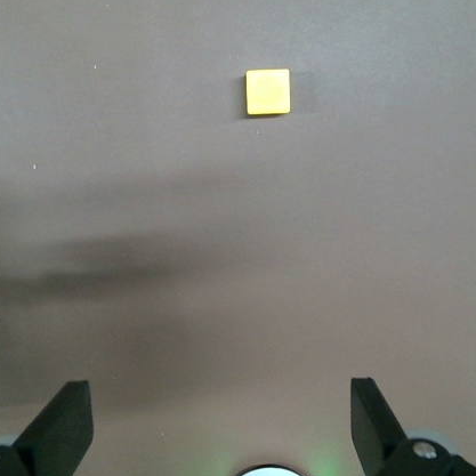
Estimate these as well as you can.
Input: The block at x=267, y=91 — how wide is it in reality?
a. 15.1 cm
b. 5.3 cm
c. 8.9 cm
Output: b.
